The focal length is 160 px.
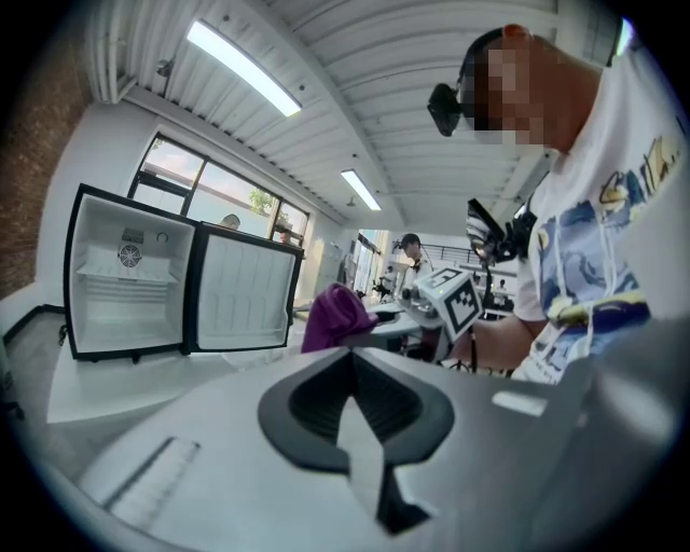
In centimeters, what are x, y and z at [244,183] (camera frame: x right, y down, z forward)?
(-189.1, -159.0, 250.8)

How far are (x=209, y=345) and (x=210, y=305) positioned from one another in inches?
5.33

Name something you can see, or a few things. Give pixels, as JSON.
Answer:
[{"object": "fridge", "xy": [129, 286]}]

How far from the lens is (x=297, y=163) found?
93.39 inches

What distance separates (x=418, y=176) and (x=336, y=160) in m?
1.258

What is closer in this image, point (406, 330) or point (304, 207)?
point (406, 330)

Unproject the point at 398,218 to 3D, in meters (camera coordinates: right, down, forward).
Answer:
(1.186, -1.168, 3.506)

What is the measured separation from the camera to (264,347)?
0.539 meters

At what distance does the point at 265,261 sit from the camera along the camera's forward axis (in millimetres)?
538

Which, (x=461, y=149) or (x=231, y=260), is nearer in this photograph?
(x=231, y=260)

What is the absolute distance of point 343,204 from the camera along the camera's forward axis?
3736 mm

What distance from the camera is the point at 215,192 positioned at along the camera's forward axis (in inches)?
82.86

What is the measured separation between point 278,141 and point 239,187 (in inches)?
46.68

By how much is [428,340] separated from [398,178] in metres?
2.717

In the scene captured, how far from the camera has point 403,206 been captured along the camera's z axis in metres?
3.135

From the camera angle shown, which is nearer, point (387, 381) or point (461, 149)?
point (387, 381)

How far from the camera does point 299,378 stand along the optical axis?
67mm

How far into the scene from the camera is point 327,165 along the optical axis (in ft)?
7.684
